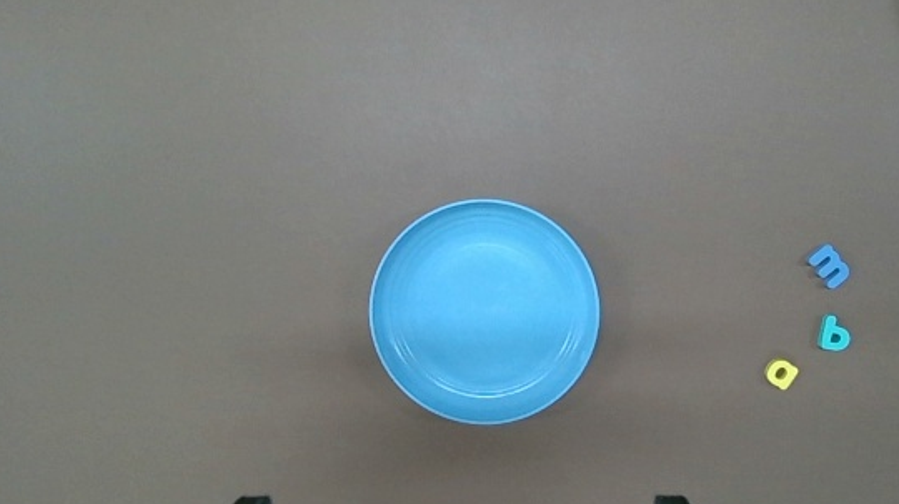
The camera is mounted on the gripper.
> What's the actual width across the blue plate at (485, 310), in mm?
Around 197 millimetres.
